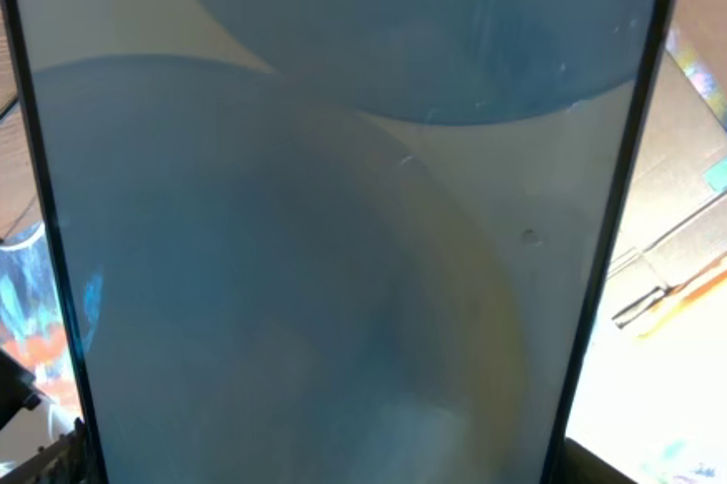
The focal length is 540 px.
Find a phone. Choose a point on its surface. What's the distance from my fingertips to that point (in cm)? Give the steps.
Where the fingertips would meet: at (322, 458), depth ≈ 9.5 cm
Phone: at (335, 138), depth ≈ 6.9 cm
Ahead = object depth - fingertip depth = 6.9 - 9.5 = -2.6 cm
Right of the fingertips ≈ 0.2 cm
Down from the fingertips ≈ -5.0 cm
Total distance = √(ahead² + right² + down²) = √((-2.6)² + 0.2² + (-5.0)²) = 5.6 cm
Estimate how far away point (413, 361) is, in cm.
8.0
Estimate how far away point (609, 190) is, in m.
0.07
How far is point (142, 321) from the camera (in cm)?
7.9
